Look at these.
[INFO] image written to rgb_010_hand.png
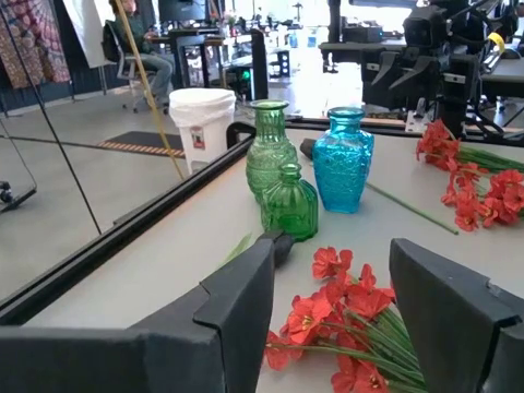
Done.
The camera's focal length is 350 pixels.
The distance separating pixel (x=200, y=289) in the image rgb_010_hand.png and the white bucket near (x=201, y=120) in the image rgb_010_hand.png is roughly 2.1 meters.
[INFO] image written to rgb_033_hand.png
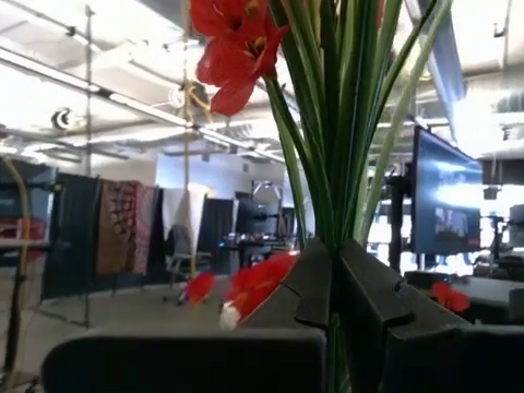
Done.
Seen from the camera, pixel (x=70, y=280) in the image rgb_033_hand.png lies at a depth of 4.4 meters.
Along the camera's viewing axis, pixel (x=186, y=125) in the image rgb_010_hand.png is 2.2 meters out.
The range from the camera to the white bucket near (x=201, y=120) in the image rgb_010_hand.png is 2.1 meters.
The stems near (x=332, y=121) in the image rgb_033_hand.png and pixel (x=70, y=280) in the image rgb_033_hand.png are 5.0 meters apart.
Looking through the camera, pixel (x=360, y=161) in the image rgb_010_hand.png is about 0.4 meters away.
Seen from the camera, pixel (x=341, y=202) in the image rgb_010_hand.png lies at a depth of 0.4 meters.
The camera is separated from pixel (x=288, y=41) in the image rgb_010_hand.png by 4.1 meters.
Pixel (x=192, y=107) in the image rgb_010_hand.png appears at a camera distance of 2.1 meters.
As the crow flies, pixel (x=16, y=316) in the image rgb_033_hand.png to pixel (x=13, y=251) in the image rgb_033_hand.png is 0.5 meters.
